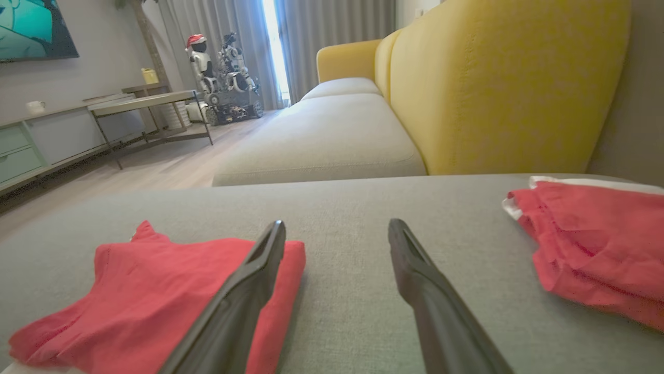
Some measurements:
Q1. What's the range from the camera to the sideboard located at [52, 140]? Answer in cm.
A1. 170.8 cm

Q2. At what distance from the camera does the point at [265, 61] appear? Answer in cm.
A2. 334.3 cm

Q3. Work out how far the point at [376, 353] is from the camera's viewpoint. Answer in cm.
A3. 17.1 cm

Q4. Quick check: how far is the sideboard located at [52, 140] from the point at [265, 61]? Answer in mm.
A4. 2446 mm

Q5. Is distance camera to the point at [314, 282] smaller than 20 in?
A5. yes

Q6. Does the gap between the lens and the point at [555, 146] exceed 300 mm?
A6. yes

